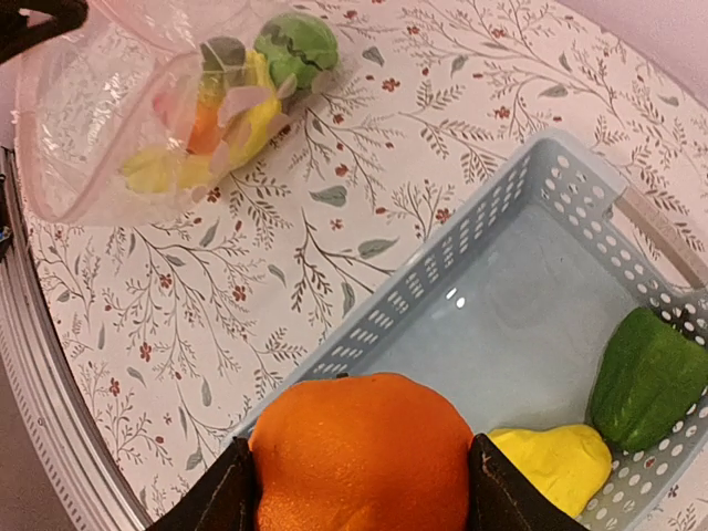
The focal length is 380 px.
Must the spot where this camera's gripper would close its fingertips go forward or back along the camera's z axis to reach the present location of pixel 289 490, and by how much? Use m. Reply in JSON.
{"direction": "back", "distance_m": 0.019}

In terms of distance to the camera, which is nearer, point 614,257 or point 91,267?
point 614,257

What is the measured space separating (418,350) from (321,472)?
20.2cm

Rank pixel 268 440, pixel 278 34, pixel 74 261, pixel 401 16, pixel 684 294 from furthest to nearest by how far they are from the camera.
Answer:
pixel 74 261
pixel 401 16
pixel 278 34
pixel 684 294
pixel 268 440

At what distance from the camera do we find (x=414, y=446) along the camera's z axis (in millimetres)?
79

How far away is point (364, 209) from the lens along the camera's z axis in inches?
12.02

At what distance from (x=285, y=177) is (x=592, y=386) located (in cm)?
30.7

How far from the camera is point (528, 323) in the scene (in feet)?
0.831

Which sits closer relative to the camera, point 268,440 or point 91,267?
point 268,440

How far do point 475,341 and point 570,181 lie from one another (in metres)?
0.130

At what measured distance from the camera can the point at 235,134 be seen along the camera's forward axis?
0.289 m

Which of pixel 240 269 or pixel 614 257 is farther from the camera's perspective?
pixel 240 269

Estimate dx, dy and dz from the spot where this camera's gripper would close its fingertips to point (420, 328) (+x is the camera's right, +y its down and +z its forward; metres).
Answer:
(0.047, -0.005, 0.178)

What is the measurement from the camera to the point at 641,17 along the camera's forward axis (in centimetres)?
25.8

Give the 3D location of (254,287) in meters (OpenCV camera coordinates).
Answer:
(-0.085, 0.020, 0.312)

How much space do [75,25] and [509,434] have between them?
1.174ft

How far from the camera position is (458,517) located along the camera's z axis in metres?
0.074

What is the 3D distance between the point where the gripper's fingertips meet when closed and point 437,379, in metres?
0.179

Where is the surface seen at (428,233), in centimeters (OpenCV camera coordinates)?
(5.7, -2.2, 28.8)

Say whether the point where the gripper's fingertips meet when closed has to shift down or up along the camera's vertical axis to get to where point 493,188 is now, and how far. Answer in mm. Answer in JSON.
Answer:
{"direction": "up", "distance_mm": 95}

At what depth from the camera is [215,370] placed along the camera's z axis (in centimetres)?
30.3

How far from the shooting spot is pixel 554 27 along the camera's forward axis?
30.6 centimetres

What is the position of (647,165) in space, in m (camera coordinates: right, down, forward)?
(0.258, -0.086, 0.256)

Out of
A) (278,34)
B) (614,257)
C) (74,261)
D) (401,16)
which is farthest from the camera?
(74,261)

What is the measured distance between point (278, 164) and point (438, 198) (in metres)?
0.149

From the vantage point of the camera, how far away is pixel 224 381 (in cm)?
29.9

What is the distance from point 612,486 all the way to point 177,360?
1.194ft
